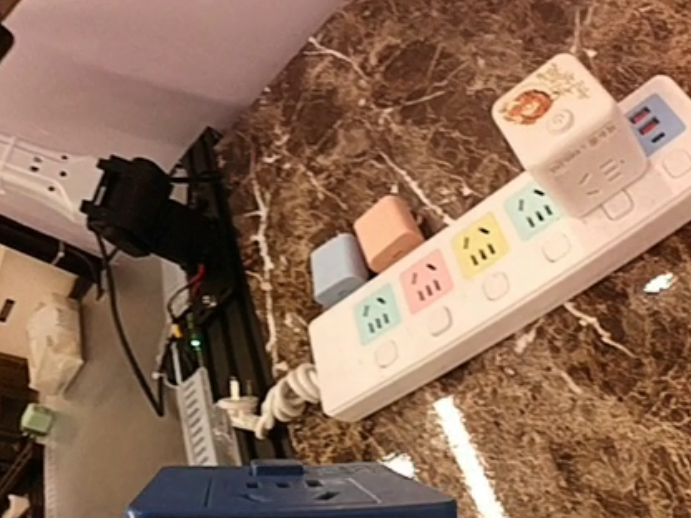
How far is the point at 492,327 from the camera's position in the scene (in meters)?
0.320

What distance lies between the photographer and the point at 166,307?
63.7cm

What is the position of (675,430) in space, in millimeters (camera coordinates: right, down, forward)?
(168, 82, 246)

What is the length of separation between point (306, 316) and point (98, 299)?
48.3cm

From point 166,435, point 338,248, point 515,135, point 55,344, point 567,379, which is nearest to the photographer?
point 515,135

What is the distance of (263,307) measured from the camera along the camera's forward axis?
518 mm

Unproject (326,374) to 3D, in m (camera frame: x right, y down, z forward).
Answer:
(-0.013, 0.079, 0.385)

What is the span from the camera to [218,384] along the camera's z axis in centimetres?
51.9

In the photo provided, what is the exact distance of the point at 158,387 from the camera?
57.3cm

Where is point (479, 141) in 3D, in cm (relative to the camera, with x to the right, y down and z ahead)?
(10.1, -8.8, 41.5)

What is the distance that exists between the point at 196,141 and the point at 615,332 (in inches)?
24.87

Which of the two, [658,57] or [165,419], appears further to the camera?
[165,419]

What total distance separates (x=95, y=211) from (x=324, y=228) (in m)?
0.217

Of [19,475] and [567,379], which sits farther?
[19,475]

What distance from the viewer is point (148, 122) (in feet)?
2.411

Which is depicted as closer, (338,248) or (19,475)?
(338,248)

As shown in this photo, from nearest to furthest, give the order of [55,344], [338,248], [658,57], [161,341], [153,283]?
[658,57] → [338,248] → [161,341] → [153,283] → [55,344]

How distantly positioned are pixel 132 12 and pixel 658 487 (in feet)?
2.324

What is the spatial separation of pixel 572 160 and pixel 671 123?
0.079 metres

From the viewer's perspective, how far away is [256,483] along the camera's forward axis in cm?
10.9

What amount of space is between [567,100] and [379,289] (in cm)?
18.0

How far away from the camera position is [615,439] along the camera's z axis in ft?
0.873

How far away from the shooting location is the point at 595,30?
0.374m
